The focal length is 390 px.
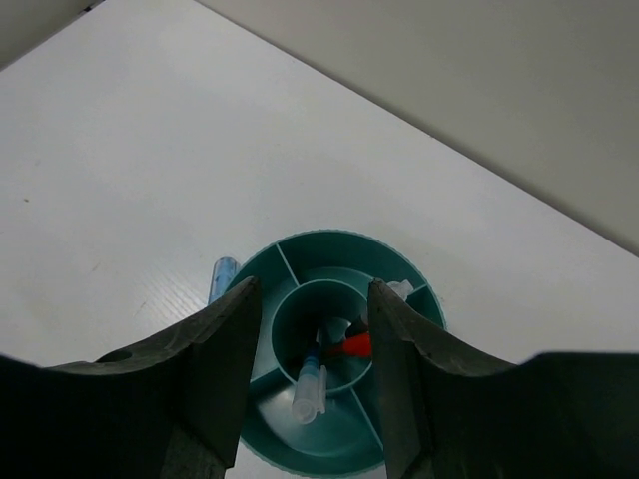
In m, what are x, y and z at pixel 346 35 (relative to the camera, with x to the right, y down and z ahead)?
(0.018, -0.200, 0.387)

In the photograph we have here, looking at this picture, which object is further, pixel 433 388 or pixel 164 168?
pixel 164 168

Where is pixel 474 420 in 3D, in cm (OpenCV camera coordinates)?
(1.9, 2.3, 4.9)

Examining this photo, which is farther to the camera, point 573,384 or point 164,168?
point 164,168

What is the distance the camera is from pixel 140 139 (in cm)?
42.7

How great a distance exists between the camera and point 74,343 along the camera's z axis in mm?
338

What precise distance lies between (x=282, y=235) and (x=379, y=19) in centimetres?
21.3

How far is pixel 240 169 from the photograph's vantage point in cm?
40.5

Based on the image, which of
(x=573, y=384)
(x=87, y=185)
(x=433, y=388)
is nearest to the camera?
(x=573, y=384)

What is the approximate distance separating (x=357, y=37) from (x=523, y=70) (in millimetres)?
161

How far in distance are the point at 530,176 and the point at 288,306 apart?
27.5cm

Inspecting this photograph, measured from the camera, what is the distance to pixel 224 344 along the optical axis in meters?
0.099

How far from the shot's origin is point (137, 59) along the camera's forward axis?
47.8cm

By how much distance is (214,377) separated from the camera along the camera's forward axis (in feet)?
0.299

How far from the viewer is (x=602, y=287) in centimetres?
34.0

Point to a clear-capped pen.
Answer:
(311, 390)

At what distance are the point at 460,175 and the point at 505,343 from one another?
0.545ft

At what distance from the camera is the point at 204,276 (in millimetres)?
359
